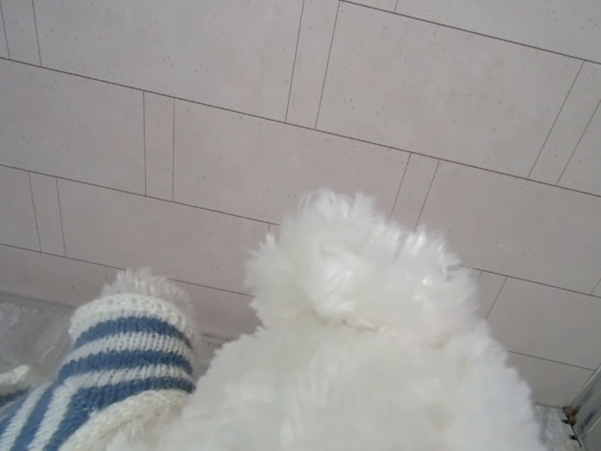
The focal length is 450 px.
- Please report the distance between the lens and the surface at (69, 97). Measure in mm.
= 578
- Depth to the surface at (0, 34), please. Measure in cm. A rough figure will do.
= 55
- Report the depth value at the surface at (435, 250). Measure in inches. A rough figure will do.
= 4
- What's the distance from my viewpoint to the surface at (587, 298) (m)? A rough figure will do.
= 0.64
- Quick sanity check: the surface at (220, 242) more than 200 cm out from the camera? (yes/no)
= no
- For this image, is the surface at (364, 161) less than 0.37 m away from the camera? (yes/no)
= no
